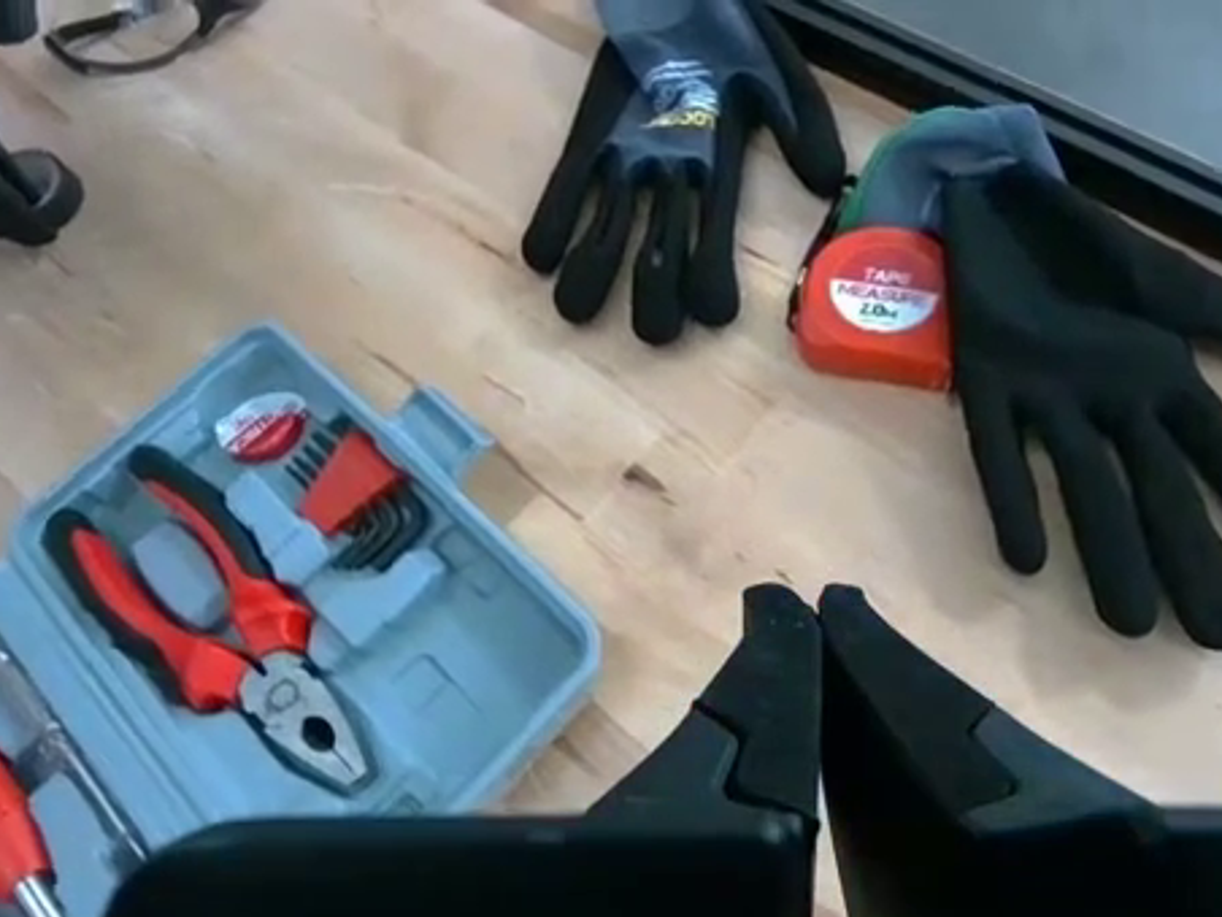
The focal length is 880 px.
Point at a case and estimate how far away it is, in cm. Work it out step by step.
Pixel: (452, 637)
Edge pixels: (29, 802), (464, 498)
Apparent span = √((464 - 29)² + (802 - 498)²) = 531 px
True span ≈ 16.5 cm
Distance from the camera = focal length × true span / apparent span = 880 × 16.5 / 531 = 27.3 cm
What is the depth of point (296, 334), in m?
0.367
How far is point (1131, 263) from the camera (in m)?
0.316
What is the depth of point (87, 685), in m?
0.287
